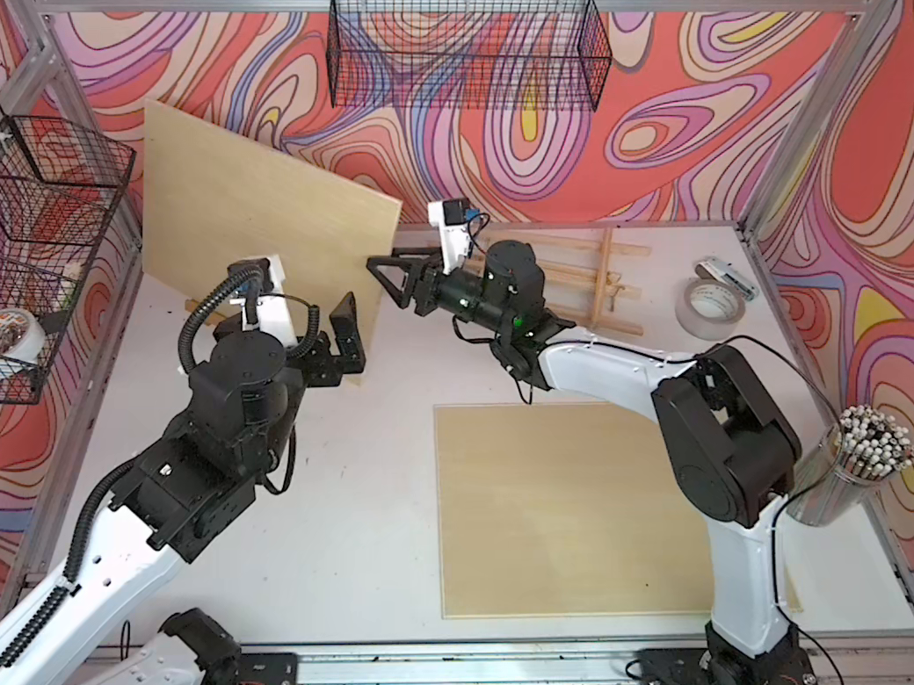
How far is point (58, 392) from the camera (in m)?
1.009
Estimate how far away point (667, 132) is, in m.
1.118
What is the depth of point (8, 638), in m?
0.422
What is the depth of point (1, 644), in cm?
42.1
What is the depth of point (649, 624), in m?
0.818
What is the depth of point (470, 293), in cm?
79.1
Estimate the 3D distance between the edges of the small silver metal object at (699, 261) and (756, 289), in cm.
10.3
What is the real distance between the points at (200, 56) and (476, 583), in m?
0.862
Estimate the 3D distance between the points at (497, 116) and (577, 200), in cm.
24.8
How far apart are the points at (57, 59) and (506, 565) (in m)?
0.962
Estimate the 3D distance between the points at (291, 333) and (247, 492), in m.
0.146
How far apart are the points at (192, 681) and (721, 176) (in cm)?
113.0
